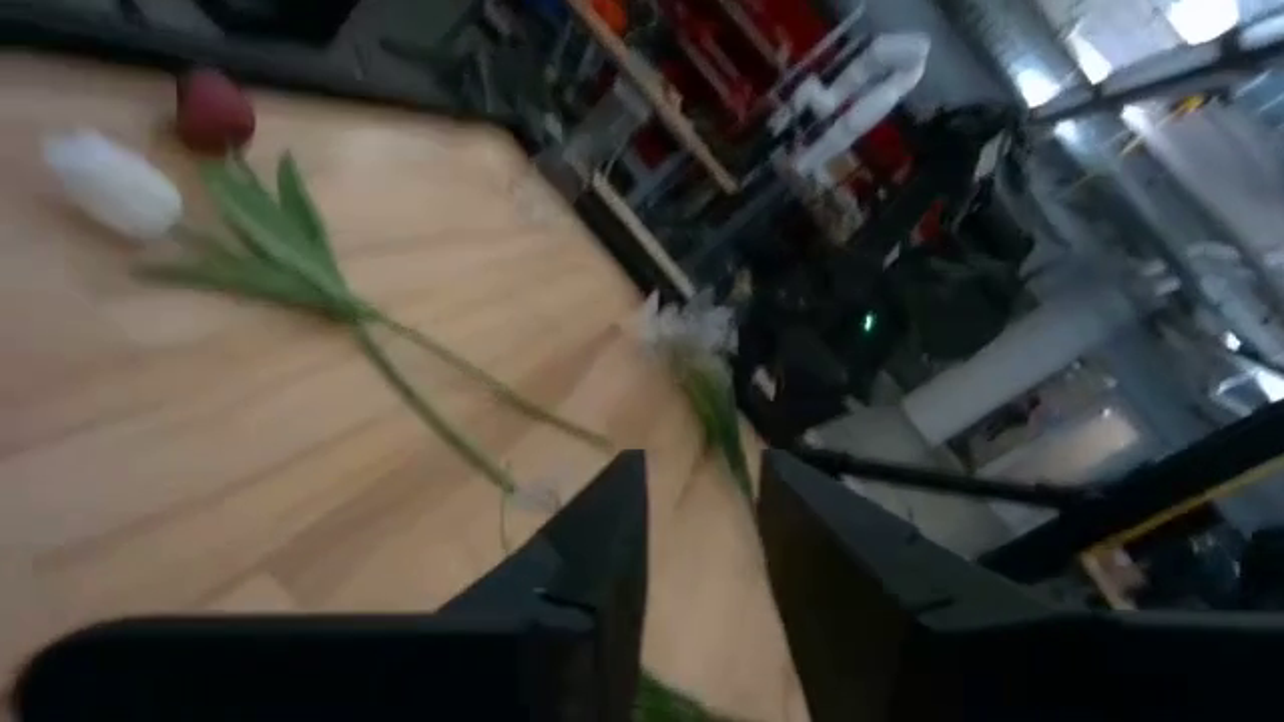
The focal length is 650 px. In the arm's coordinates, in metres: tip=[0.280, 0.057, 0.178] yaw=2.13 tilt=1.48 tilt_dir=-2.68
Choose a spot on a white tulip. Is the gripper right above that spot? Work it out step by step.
White tulip: at (123, 191)
Going straight down, the gripper lands: below the picture
Gap right in the picture ≈ -0.156 m
Gap up in the picture ≈ 0.167 m
Picture right, in the arm's axes = (cos(yaw), sin(yaw)) = (cos(2.13), sin(2.13)) = (-0.531, 0.848)
Picture up, in the arm's axes = (-sin(yaw), cos(yaw)) = (-0.848, -0.531)
Move = gap right × picture right + gap up × picture up = -0.156 × (-0.531, 0.848) + 0.167 × (-0.848, -0.531) = (-0.059, -0.221) m
Target = tip + move = (0.280, 0.057) + (-0.059, -0.221) = (0.221, -0.164) m
Distance to move = √((-0.059)² + (-0.221)²) = 0.229 m
Lined up (within 0.02 m)? 0.229 ≥ 0.02, so no
